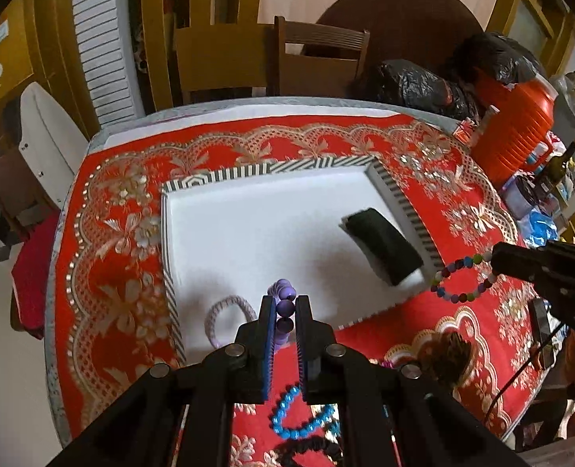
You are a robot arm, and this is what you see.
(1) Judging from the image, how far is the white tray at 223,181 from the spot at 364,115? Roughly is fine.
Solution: 41 centimeters.
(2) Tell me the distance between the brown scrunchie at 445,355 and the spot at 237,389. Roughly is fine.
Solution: 30 centimeters.
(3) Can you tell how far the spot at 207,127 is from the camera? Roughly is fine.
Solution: 42 centimeters.
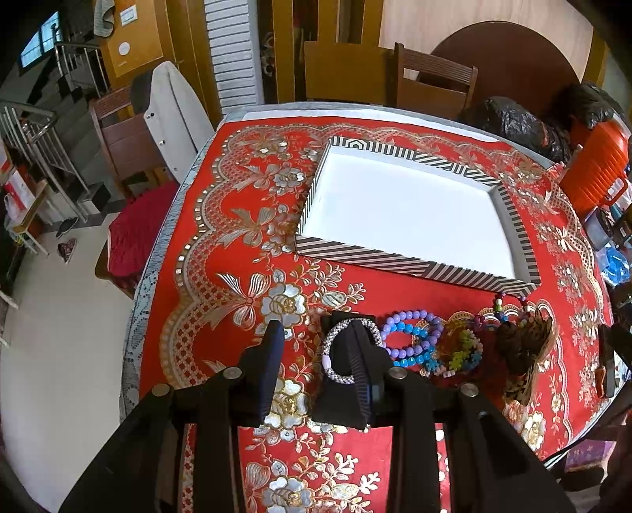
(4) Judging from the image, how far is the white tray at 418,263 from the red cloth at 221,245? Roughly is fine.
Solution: 24 centimeters.
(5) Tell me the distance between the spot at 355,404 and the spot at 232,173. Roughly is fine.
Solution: 38 centimeters.
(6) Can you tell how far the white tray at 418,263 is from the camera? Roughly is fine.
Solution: 25 centimeters.
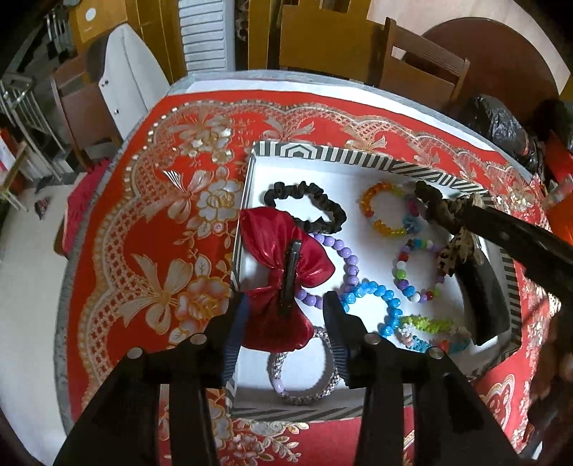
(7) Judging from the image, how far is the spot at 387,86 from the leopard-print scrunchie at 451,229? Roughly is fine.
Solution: 68 centimeters.
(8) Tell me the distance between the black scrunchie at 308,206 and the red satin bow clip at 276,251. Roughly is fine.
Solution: 7 centimeters.
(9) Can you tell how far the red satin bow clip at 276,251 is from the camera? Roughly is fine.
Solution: 15 centimeters.
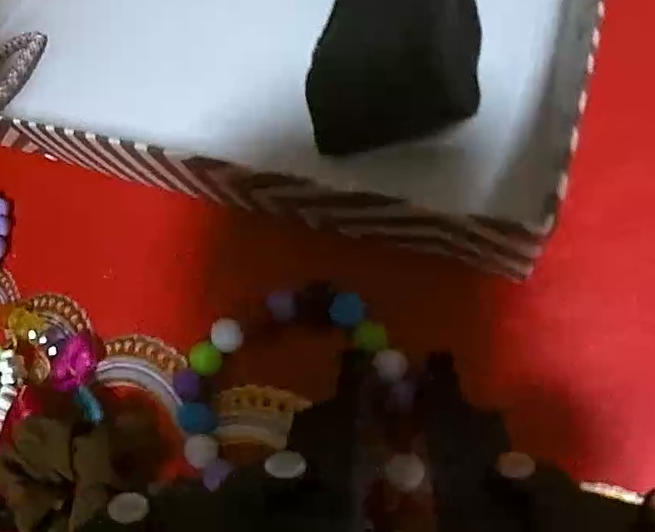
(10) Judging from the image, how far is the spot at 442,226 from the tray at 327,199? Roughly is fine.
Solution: 3 centimeters.
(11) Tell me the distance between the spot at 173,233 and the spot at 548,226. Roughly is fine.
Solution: 12 centimeters.
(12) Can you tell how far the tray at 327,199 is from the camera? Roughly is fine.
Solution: 12 centimeters.
